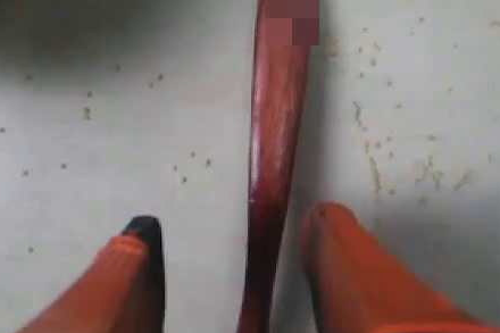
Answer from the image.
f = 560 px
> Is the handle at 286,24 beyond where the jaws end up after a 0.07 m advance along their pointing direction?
No
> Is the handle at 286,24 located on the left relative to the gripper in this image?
No
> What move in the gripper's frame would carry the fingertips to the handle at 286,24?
0.013 m right; 0.043 m up; 0.038 m forward
